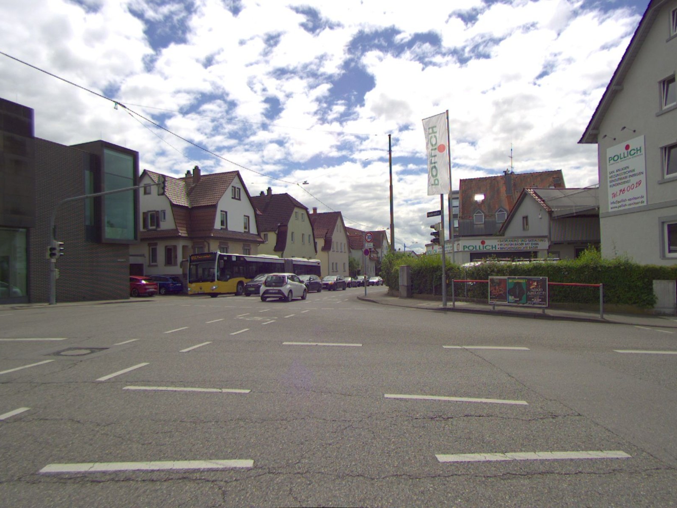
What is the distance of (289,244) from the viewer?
164 ft

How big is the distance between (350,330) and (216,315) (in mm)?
4916

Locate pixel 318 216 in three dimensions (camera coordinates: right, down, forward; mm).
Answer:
(-3266, -5797, 66693)

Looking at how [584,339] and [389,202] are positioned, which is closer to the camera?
[584,339]

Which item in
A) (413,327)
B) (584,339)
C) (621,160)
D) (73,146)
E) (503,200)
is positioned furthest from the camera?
(503,200)

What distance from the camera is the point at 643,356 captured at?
22.2 feet

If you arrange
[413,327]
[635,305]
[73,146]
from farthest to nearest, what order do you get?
[73,146]
[635,305]
[413,327]

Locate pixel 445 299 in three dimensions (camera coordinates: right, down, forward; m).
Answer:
(4.39, 1.81, 17.22)

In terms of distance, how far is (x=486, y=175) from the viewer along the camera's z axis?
56089 mm

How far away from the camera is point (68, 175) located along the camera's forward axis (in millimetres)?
24248

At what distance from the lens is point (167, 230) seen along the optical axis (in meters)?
34.9

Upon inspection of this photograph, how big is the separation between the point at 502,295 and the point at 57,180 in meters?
24.2

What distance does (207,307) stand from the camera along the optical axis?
1515 cm

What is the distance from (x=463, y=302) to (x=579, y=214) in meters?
15.9

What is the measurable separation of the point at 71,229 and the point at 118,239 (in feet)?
9.69

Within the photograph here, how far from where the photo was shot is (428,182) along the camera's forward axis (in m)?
27.3

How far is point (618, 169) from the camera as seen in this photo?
67.4 ft

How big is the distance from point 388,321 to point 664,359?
5.95 metres

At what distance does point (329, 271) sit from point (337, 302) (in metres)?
44.9

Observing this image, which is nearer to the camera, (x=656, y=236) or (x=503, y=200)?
(x=656, y=236)

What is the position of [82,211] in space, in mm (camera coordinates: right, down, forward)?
(-15710, -2512, 25052)

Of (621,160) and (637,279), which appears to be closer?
(637,279)

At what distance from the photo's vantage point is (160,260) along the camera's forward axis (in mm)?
35591
